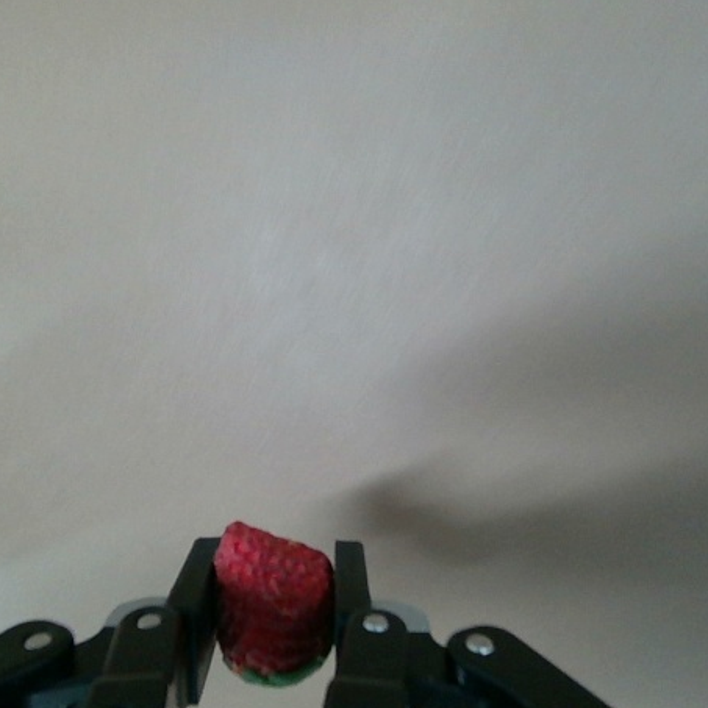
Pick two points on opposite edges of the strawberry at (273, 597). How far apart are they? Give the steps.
True size ≈ 3.2 cm
Edge pixels: (273, 536), (273, 685)
Apparent size = 685 − 536 = 149 px
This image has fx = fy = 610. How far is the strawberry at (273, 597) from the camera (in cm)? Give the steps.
Distance from the camera = focal length × true size ÷ apparent size = 610 × 3.2 ÷ 149 = 13.1 cm
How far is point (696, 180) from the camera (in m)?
0.17
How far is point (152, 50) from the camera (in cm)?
21.2
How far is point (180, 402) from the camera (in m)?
0.22
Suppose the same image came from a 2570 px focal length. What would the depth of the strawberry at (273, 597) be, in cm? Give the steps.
Distance from the camera = focal length × true size ÷ apparent size = 2570 × 3.2 ÷ 149 = 55.2 cm
